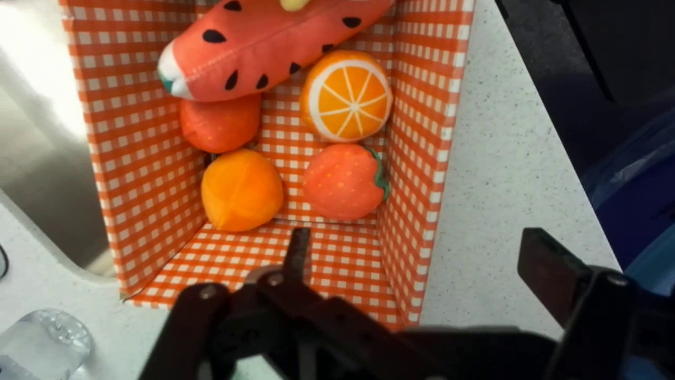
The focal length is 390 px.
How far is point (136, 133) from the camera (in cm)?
21.6
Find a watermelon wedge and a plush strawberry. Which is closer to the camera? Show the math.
Watermelon wedge: at (256, 55), depth: about 20.6 cm
Plush strawberry: at (343, 181), depth: about 24.1 cm
Compare the depths: 20.6 < 24.1
Closer: watermelon wedge
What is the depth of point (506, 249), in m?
0.303
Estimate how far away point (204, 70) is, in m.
0.201
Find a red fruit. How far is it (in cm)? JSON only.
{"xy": [221, 126], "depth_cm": 24.4}
